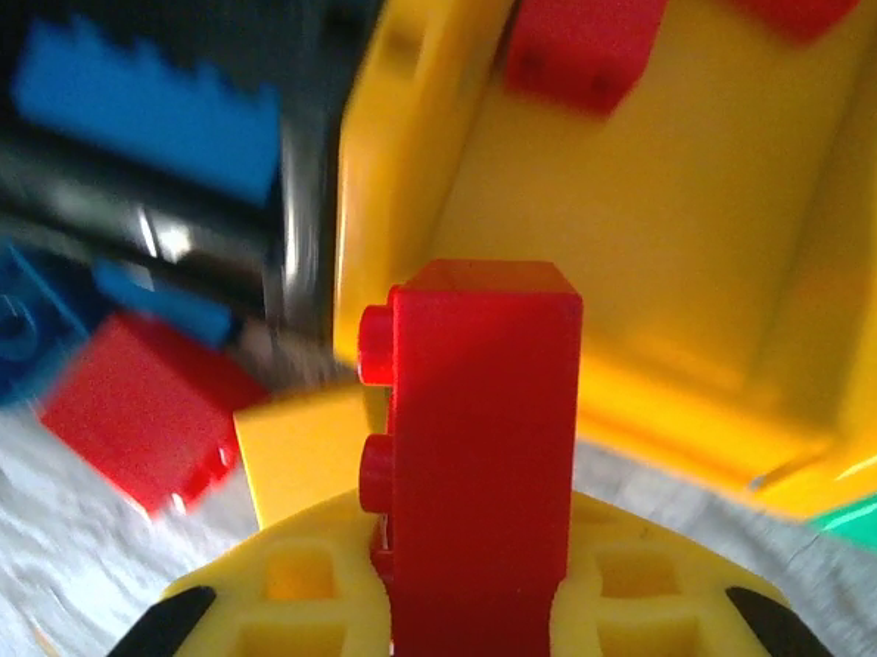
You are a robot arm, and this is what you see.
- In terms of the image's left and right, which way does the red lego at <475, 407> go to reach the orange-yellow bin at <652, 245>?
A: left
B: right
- B: right
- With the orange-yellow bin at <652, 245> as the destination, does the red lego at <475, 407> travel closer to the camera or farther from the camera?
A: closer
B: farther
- B: farther
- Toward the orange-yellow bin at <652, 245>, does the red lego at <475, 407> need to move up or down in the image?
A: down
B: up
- B: up
